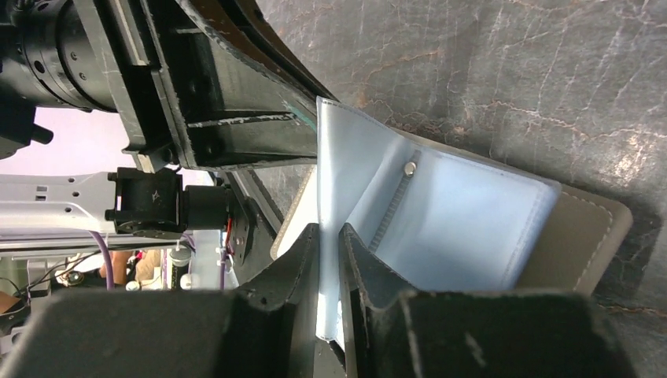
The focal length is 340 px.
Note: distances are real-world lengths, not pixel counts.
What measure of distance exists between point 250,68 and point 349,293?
109 millimetres

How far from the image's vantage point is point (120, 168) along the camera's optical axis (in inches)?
15.83

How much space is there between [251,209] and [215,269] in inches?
9.03

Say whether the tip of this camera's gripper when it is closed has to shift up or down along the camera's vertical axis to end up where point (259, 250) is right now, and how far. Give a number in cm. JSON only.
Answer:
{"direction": "down", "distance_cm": 5.2}

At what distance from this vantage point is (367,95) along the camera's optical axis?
0.223 m

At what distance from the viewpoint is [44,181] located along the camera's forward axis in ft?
1.180

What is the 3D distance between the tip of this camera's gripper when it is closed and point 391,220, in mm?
28

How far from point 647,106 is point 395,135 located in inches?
3.20

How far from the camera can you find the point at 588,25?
4.47 inches

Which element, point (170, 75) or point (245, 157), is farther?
point (245, 157)

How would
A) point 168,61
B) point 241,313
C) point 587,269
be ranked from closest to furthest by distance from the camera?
point 241,313, point 587,269, point 168,61

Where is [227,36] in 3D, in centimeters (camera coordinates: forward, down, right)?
(13.6, -6.2, -4.2)

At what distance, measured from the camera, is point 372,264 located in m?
0.094

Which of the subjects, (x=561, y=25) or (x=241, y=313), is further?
(x=561, y=25)

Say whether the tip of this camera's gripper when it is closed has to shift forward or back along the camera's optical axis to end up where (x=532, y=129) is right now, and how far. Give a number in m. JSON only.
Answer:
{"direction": "back", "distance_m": 0.021}

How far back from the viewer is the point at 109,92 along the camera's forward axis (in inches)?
6.33

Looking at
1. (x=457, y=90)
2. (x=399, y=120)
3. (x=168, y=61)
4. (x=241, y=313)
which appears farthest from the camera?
(x=399, y=120)

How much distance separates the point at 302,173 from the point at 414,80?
0.148 metres

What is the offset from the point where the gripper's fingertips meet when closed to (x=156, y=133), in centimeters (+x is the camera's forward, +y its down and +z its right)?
(0.8, -4.4, -8.1)

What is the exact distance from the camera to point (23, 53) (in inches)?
6.43

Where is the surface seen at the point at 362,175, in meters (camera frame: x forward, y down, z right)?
(0.139, -0.006, 0.012)

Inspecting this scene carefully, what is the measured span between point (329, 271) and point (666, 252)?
103 millimetres

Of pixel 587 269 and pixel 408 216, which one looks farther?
pixel 408 216

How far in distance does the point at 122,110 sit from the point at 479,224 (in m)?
0.153

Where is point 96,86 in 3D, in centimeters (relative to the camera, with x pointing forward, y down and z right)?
(16.0, -4.9, -11.2)

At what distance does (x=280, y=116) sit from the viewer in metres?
0.152

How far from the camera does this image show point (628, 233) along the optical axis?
103 mm
